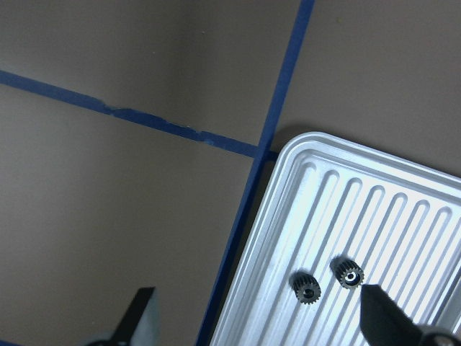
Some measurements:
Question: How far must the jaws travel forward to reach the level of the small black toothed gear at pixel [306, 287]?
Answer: Roughly 12.3 cm.

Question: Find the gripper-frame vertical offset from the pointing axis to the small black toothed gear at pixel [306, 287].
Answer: 5.5 cm down.

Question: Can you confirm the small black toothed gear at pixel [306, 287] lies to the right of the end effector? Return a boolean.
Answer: true

